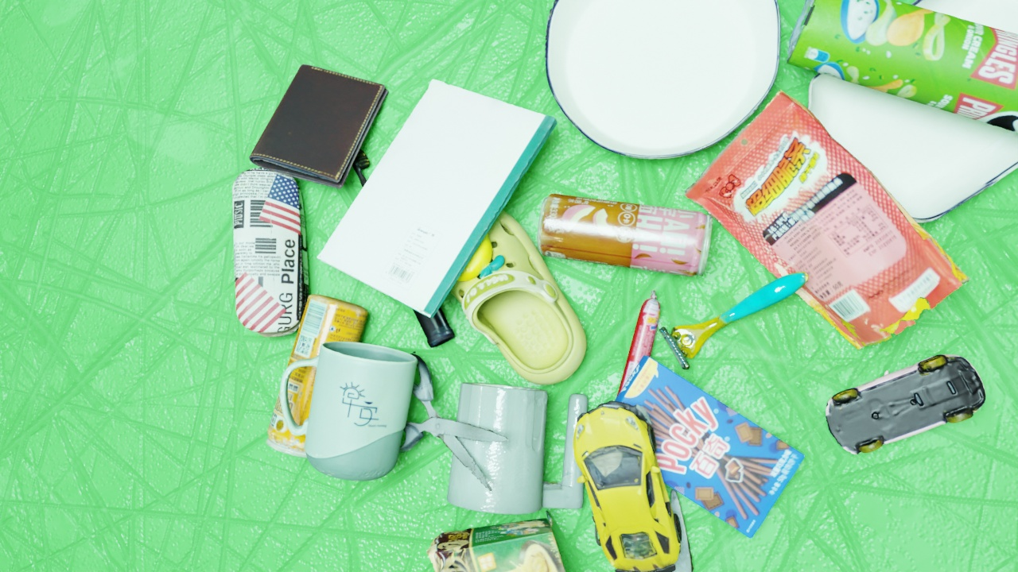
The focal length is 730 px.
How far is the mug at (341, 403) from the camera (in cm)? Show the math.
Edges: (279, 388), (413, 388)
Real span ≈ 11.6 cm
Span in pixels = 413 − 279 = 134 px
Distance = focal length × real span ÷ span in pixels = 730 × 11.6 ÷ 134 = 63.2 cm
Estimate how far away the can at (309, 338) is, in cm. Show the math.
Edges: (339, 299), (291, 455)
Real span ≈ 15.3 cm
Span in pixels = √((339 − 291)² + (455 − 299)²) = 163 px
Distance = focal length × real span ÷ span in pixels = 730 × 15.3 ÷ 163 = 68.5 cm
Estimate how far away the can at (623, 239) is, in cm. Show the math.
Edges: (539, 222), (709, 246)
Real span ≈ 15.2 cm
Span in pixels = √((709 − 539)² + (246 − 222)²) = 172 px
Distance = focal length × real span ÷ span in pixels = 730 × 15.2 ÷ 172 = 64.5 cm
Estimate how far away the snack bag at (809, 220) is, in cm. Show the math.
Edges: (733, 139), (920, 315)
Real span ≈ 21.4 cm
Span in pixels = √((920 − 733)² + (315 − 139)²) = 257 px
Distance = focal length × real span ÷ span in pixels = 730 × 21.4 ÷ 257 = 60.8 cm
